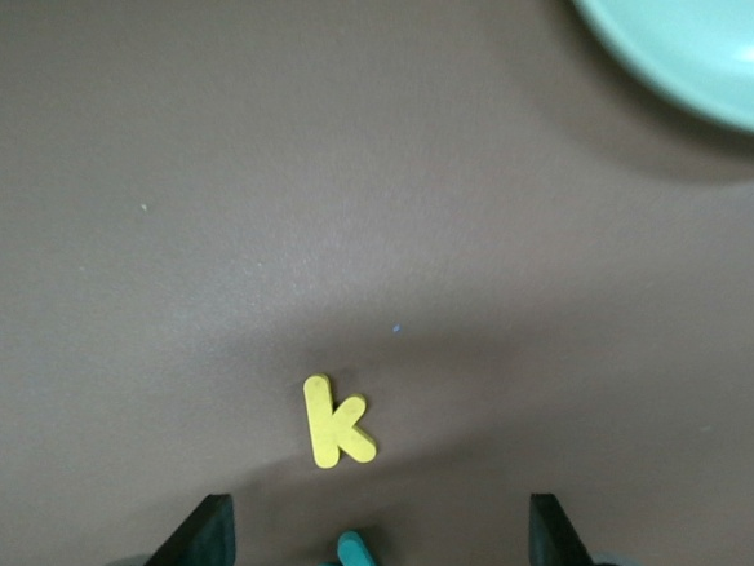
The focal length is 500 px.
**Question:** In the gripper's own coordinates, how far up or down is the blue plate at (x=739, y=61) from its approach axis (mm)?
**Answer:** It's 159 mm up.

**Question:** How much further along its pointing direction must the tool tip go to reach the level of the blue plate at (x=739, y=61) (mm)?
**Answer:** 46 mm from the fingertips.

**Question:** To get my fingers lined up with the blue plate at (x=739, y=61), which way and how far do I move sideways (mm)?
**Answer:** 139 mm right, approximately.

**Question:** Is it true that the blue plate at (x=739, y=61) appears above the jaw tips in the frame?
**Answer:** Yes.

